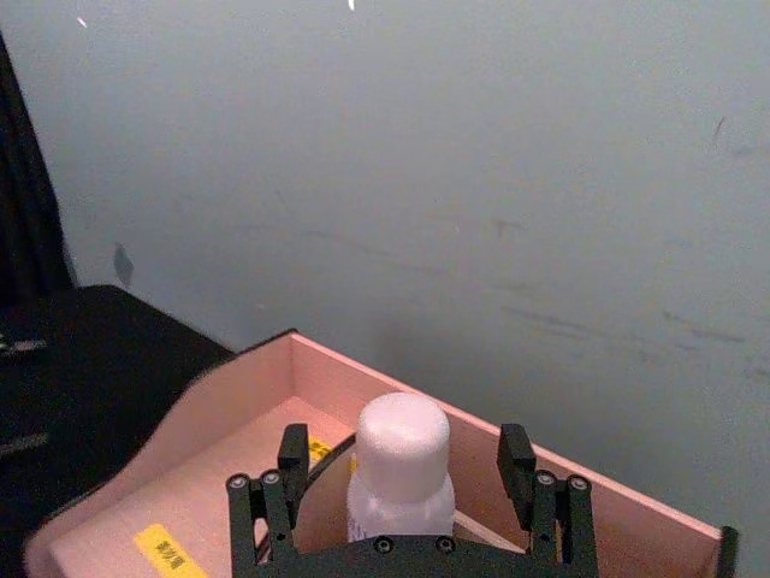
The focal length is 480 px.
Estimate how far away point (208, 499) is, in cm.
27.5
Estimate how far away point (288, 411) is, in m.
0.351
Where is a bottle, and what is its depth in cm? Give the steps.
Pixel: (400, 490)
Endpoints: (356, 468), (446, 461)
Apparent size = √((446 - 356)² + (468 - 461)²) = 90 px
Real size ≈ 3.4 cm
Depth = focal length · real size / apparent size = 480 · 3.4 / 90 = 18.1 cm
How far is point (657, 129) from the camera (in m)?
0.244
